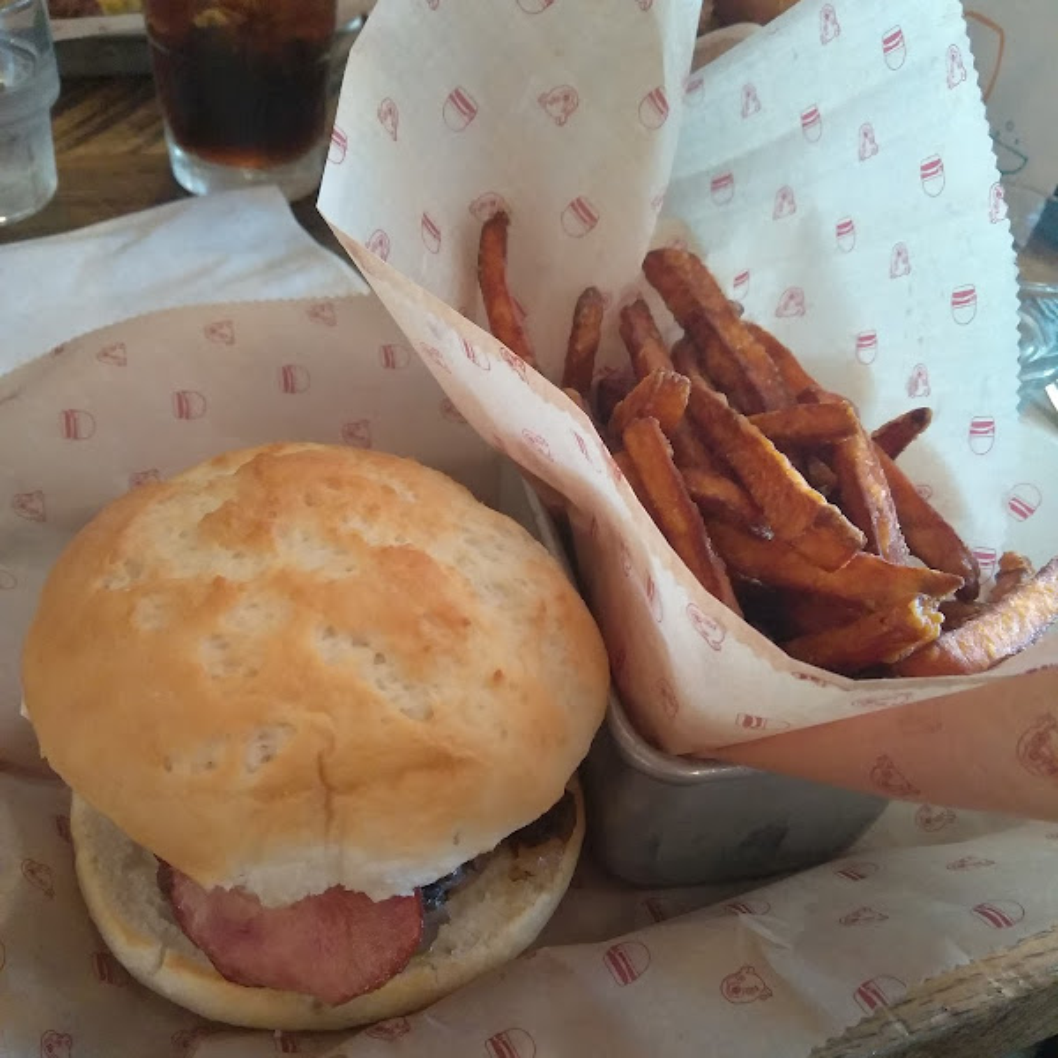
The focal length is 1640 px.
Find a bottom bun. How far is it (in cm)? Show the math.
Pixel: (427, 976)
Endpoints: (99, 930), (551, 916)
Span in the image = sqrt((551 - 99)^2 + (930 - 916)^2) = 452 px
Physical span: about 9.1 cm
Depth = focal length * physical span / span in the image = 1640 * 9.1 / 452 = 33.0 cm
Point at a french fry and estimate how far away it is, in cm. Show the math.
Pixel: (824, 582)
Endpoints: (716, 549), (949, 595)
Span in the image = sqrt((949 - 716)^2 + (595 - 549)^2) = 237 px
Physical span: about 4.6 cm
Depth = focal length * physical span / span in the image = 1640 * 4.6 / 237 = 31.8 cm
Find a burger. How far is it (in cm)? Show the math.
Pixel: (314, 730)
Endpoints: (208, 461), (420, 1005)
Span in the image = sqrt((420 - 208)^2 + (1005 - 461)^2) = 584 px
Physical span: about 11.3 cm
Depth = focal length * physical span / span in the image = 1640 * 11.3 / 584 = 31.7 cm
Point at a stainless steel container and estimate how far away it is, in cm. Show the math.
Pixel: (695, 796)
Endpoints: (501, 506), (776, 873)
Span in the image = sqrt((776 - 501)^2 + (873 - 506)^2) = 459 px
Physical span: about 9.9 cm
Depth = focal length * physical span / span in the image = 1640 * 9.9 / 459 = 35.4 cm
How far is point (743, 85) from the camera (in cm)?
41.8
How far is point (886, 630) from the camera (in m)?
0.31
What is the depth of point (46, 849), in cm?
33.9
